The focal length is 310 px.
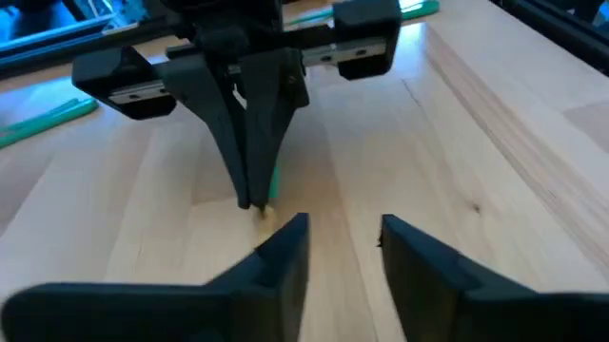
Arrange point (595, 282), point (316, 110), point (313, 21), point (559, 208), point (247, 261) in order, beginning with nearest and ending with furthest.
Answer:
point (247, 261) < point (595, 282) < point (559, 208) < point (316, 110) < point (313, 21)

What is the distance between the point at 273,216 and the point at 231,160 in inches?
1.63

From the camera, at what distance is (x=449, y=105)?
0.695 ft

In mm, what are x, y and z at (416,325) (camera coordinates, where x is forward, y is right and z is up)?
(75, 27, -37)

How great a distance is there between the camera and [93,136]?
278 millimetres

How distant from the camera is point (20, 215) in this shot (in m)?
0.22

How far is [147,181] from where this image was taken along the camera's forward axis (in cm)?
22.0

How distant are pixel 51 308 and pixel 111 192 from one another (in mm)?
216

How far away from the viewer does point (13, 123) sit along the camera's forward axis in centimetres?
32.6

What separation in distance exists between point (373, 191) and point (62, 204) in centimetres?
22.2

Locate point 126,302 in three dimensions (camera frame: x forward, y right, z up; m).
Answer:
(0.035, -0.021, -0.015)

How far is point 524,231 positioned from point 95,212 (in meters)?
0.26

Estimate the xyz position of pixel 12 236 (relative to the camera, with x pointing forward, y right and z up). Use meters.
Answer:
(0.210, -0.203, -0.043)

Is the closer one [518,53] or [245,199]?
[245,199]

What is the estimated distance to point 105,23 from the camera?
1.474ft

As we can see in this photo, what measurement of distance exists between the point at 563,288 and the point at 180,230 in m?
0.19

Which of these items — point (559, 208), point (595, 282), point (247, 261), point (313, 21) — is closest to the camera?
point (247, 261)

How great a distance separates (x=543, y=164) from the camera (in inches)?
6.55

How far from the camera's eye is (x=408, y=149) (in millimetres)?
192

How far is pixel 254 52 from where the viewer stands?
0.17 metres

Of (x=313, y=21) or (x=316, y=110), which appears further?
(x=313, y=21)

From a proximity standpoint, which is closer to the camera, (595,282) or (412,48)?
(595,282)

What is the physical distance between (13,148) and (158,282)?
0.25 m
